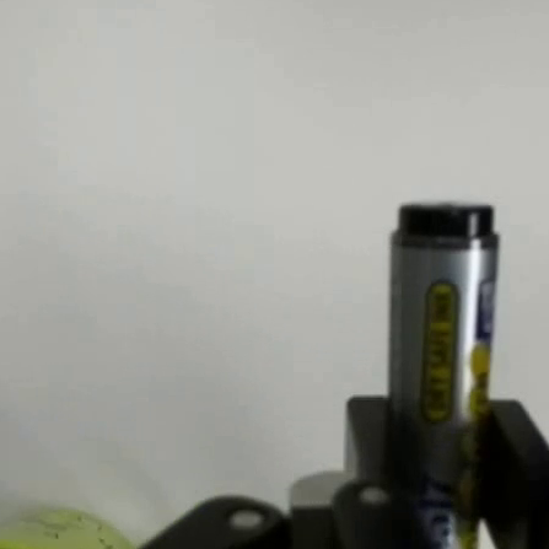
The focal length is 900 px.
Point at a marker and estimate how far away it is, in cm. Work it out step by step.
Position in the image: (446, 240)
Opposite edges: (388, 389), (488, 395)
Size in pixels = sqrt((488 - 388)**2 + (395 - 389)**2) = 100 px
True size ~ 1.7 cm
Depth = focal length * true size / size in pixels = 900 * 1.7 / 100 = 15.3 cm
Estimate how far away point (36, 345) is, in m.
0.40
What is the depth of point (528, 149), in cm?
39.8
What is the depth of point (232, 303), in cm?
39.6
